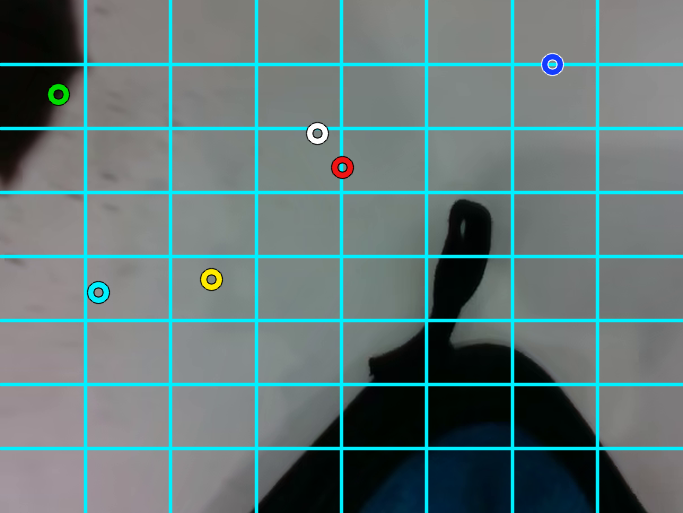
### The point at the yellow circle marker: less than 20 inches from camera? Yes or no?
Yes

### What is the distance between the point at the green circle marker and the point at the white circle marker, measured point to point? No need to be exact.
3 inches

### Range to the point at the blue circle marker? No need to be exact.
8 inches

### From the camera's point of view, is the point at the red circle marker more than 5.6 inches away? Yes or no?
Yes

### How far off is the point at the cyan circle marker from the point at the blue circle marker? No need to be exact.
6 inches

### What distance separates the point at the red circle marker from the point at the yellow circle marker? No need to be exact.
2 inches

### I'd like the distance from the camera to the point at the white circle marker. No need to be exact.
8 inches

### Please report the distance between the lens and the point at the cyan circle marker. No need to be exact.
7 inches

